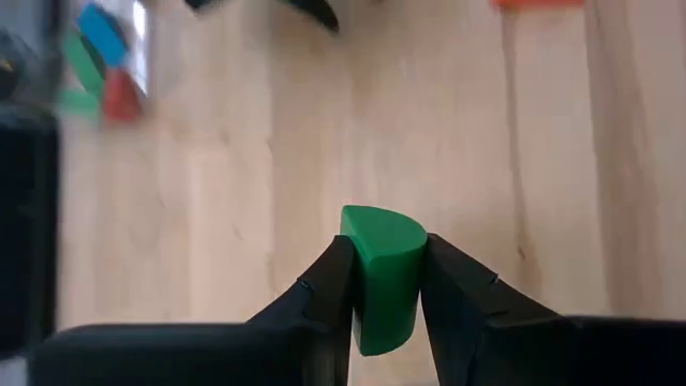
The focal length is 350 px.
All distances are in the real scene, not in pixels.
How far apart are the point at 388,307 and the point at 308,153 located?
0.694 feet

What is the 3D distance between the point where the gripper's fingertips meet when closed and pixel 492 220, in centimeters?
15.0

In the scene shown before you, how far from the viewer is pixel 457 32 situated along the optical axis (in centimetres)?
24.7

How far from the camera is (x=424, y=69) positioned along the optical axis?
25.4 cm

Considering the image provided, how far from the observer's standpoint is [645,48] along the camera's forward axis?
20.5 cm

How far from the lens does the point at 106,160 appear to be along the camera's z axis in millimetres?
380

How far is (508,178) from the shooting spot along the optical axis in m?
0.229

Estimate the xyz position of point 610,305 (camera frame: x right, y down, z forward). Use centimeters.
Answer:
(15.7, 6.4, 20.4)

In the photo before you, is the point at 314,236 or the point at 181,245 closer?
the point at 314,236

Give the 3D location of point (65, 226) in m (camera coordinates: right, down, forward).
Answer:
(-0.325, 0.034, 0.399)

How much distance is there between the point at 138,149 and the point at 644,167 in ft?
1.396

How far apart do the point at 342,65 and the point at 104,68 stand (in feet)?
0.933

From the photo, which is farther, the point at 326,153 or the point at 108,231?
the point at 108,231

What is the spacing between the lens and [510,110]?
0.231 m

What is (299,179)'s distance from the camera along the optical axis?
287 mm

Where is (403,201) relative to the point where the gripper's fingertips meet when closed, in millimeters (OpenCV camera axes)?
(32, -16, 144)

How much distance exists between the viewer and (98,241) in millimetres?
377

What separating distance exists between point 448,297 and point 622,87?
0.221 m

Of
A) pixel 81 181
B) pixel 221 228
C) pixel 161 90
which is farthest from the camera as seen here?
pixel 81 181

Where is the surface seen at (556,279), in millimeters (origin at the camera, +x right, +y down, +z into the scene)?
(132, 51, 215)

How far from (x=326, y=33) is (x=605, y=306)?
275 millimetres

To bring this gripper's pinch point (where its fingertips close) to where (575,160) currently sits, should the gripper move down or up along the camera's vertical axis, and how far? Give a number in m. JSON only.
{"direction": "up", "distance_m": 0.042}

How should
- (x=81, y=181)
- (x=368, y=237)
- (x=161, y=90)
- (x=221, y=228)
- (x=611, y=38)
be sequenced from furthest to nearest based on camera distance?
1. (x=81, y=181)
2. (x=161, y=90)
3. (x=221, y=228)
4. (x=611, y=38)
5. (x=368, y=237)

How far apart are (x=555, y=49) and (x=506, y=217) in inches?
4.44

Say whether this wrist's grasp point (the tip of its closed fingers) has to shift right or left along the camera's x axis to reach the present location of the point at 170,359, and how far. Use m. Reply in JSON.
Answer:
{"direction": "left", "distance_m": 0.028}

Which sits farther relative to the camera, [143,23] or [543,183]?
[143,23]

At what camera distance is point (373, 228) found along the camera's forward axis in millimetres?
98
